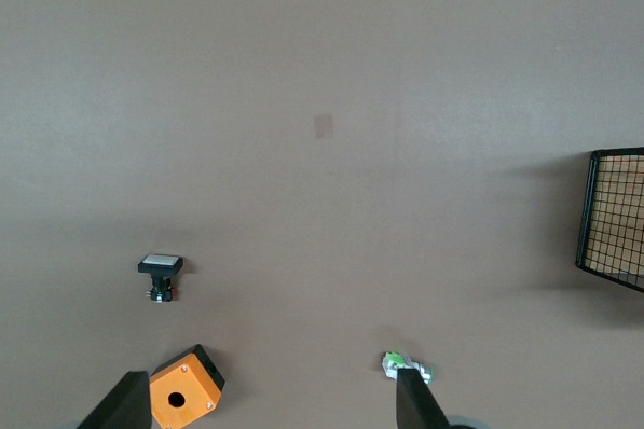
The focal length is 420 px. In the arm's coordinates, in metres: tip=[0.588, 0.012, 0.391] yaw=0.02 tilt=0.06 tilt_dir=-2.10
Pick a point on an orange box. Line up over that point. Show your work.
Orange box: pixel (187, 384)
Spot straight below the gripper: (304, 226)
Error right in the image ≈ -0.150 m
Error up in the image ≈ -0.189 m
Image right, in the arm's axes = (cos(yaw), sin(yaw)) = (cos(0.02), sin(0.02)) = (1.000, 0.020)
Image up, in the arm's axes = (-sin(yaw), cos(yaw)) = (-0.020, 1.000)
Move = error right × image right + error up × image up = -0.150 × (1.000, 0.020) + (-0.189) × (-0.020, 1.000) = (-0.146, -0.192) m
Goal = tip + move = (0.588, 0.012) + (-0.146, -0.192) = (0.442, -0.180) m
Distance to move = √((-0.146)² + (-0.192)²) = 0.241 m
Already lined up (within 0.02 m)? 0.241 ≥ 0.02, so no
